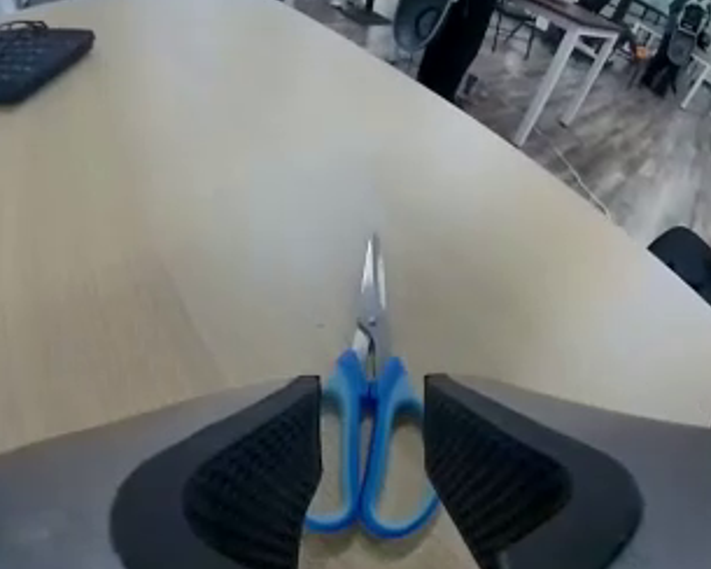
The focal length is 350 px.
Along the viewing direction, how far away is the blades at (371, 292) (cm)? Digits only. 19.4
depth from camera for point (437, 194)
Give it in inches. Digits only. 9.7
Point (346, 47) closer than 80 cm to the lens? yes
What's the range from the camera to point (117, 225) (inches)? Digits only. 7.4
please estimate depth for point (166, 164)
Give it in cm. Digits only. 22.3
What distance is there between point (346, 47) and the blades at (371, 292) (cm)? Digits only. 36.0
